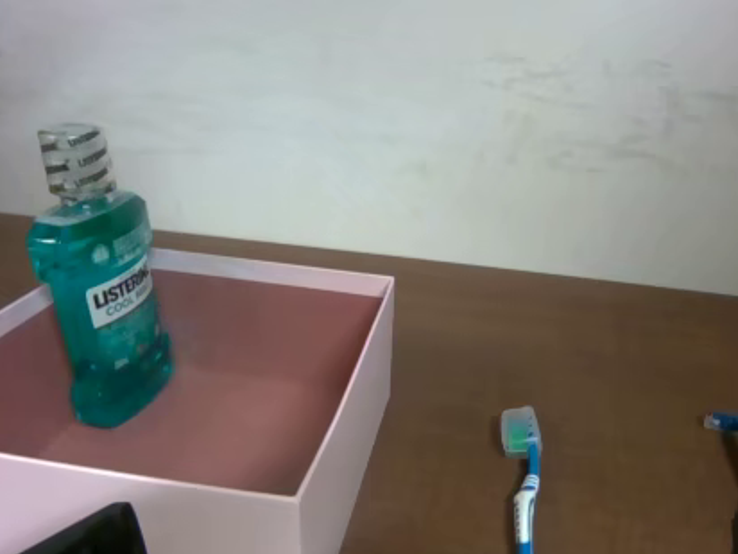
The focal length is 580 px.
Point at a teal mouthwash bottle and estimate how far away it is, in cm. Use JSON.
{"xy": [90, 239], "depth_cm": 30.6}
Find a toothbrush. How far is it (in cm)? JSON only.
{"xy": [520, 422], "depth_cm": 37.3}
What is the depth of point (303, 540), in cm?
21.5
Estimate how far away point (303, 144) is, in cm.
59.4
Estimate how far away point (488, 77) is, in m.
0.542
